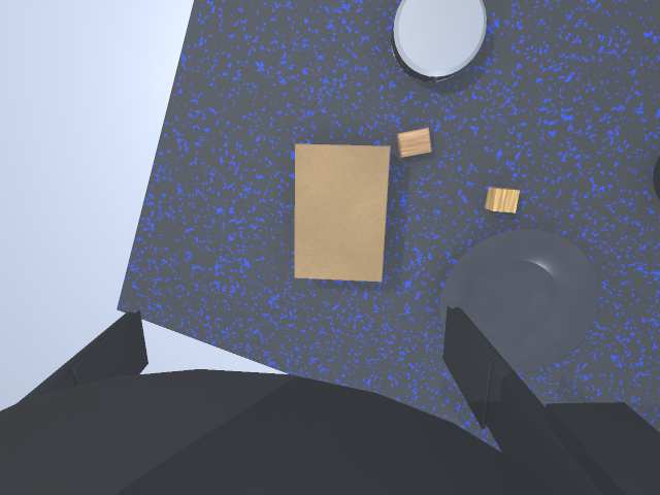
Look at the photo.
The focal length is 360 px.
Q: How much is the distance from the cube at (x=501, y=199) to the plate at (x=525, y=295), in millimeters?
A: 124
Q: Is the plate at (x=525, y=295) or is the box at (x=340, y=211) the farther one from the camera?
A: plate
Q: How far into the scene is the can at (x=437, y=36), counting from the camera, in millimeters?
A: 337
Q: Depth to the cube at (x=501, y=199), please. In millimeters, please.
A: 380
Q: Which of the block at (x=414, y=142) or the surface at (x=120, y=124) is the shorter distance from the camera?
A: block at (x=414, y=142)
